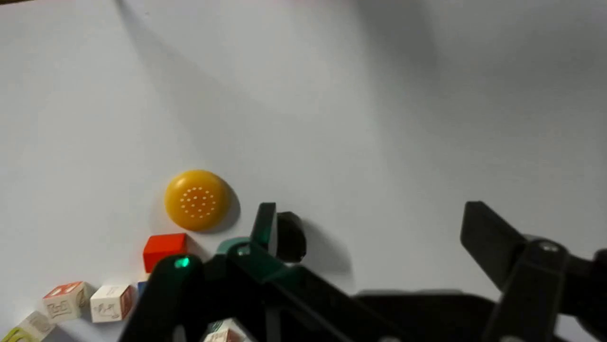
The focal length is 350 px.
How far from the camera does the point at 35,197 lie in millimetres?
376

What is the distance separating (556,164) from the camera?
0.436 metres

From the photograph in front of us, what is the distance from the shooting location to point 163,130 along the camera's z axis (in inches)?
14.95

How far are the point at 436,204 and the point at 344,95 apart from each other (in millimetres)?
175

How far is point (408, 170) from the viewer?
1.368 ft

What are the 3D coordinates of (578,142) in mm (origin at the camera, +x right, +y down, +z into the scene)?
(339, -39, 434)

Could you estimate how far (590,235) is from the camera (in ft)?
1.501

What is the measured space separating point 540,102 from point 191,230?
1.441 feet

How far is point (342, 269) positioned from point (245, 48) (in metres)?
0.281

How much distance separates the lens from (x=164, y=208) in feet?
1.291

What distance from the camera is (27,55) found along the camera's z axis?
35.2cm

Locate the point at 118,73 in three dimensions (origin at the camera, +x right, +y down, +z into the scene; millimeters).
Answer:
(-196, -105, 365)

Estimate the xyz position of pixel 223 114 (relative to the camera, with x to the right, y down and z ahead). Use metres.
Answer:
(-0.091, -0.065, 0.384)

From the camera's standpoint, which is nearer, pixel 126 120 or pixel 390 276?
pixel 126 120

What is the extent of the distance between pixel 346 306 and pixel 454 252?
15.99 inches

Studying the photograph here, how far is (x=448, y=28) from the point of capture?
394mm

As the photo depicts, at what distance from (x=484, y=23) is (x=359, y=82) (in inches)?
6.25

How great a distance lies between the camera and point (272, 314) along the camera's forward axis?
0.096m

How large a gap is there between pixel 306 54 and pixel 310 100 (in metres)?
0.050

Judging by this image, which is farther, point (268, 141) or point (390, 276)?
point (390, 276)

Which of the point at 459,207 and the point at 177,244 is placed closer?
the point at 177,244

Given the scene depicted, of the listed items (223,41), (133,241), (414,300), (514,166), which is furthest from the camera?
(514,166)

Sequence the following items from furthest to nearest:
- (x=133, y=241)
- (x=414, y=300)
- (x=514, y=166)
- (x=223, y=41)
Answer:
1. (x=514, y=166)
2. (x=133, y=241)
3. (x=223, y=41)
4. (x=414, y=300)
